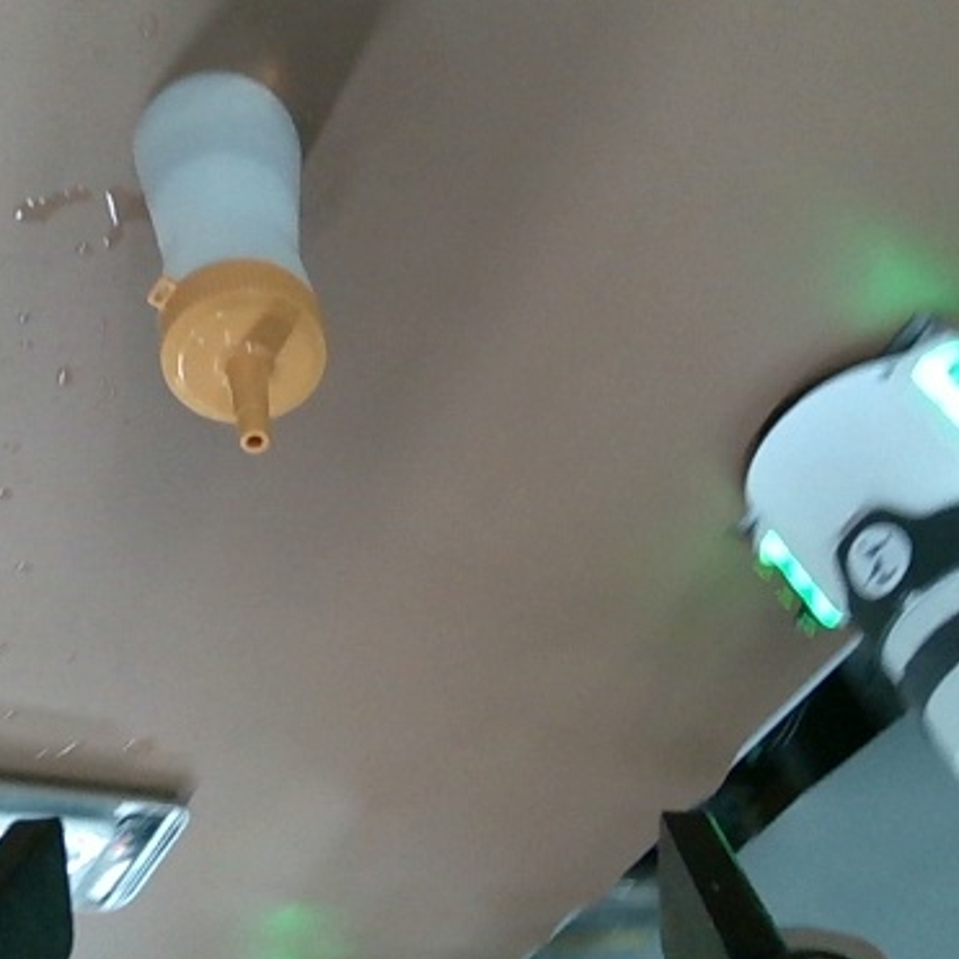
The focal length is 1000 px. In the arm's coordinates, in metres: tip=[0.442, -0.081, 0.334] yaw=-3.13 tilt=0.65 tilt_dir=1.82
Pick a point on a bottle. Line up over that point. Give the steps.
Bottle: at (231, 252)
Going straight down, the gripper lands at: (248, 52)
Offset right in the image ≈ -0.015 m
Offset up in the image ≈ -0.013 m
Image right, in the arm's axes = (cos(yaw), sin(yaw)) = (cos(-3.13), sin(-3.13)) = (-1.000, -0.012)
Image up, in the arm's axes = (-sin(yaw), cos(yaw)) = (0.012, -1.000)
Move = offset right × image right + offset up × image up = -0.015 × (-1.000, -0.012) + (-0.013) × (0.012, -1.000) = (0.015, 0.013) m
Goal = tip + move = (0.442, -0.081) + (0.015, 0.013) = (0.457, -0.068) m
Length of the move = √(0.015² + 0.013²) = 0.01985 m
Lined up before moving (within 0.02 m)? 0.01985 < 0.02, so yes
